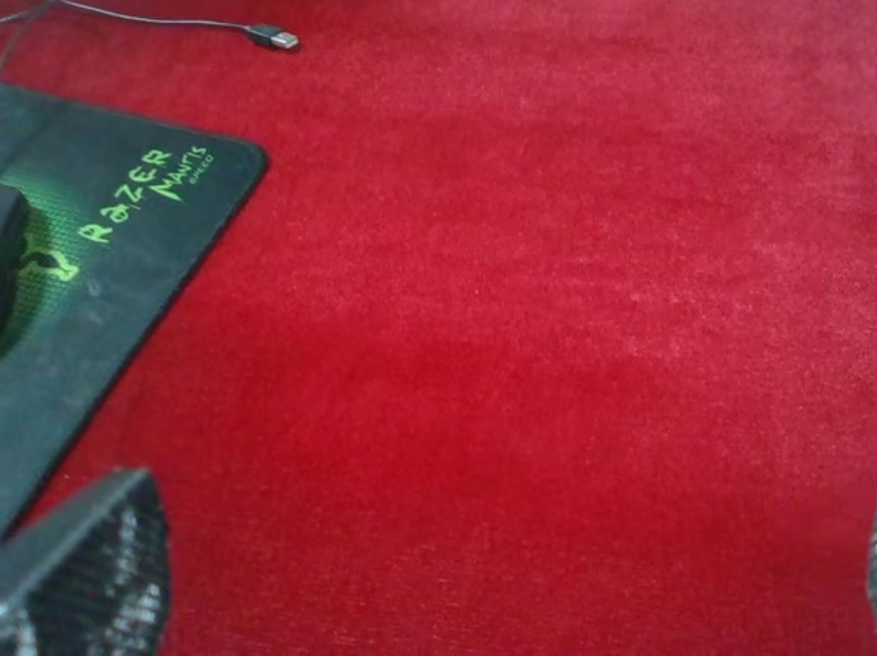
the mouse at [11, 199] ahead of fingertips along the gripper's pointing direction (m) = 0.355
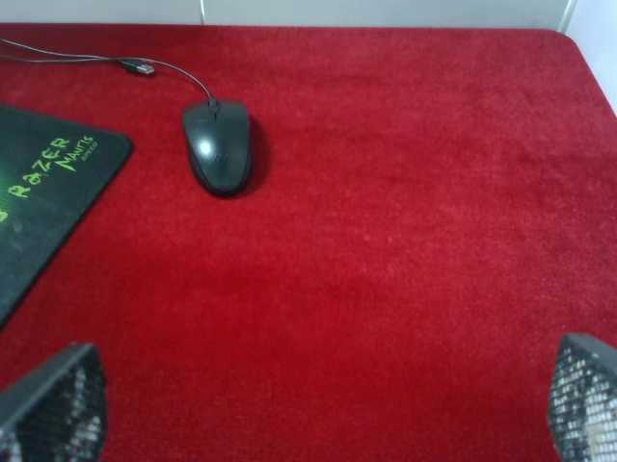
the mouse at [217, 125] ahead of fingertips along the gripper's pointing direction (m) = 0.384
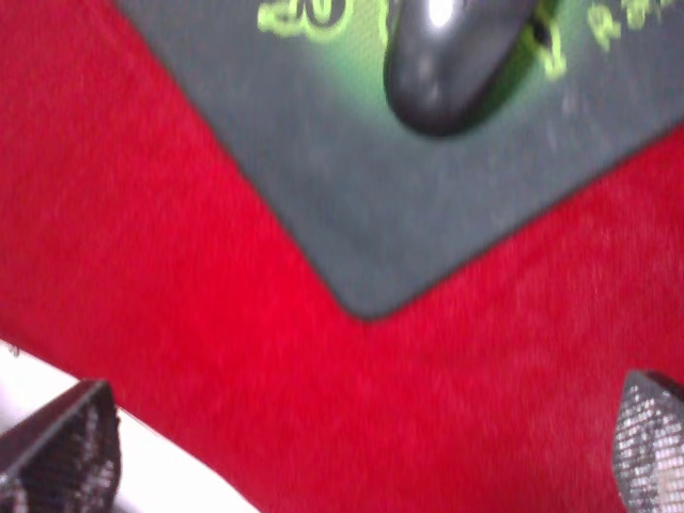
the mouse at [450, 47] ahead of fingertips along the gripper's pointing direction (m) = 0.206
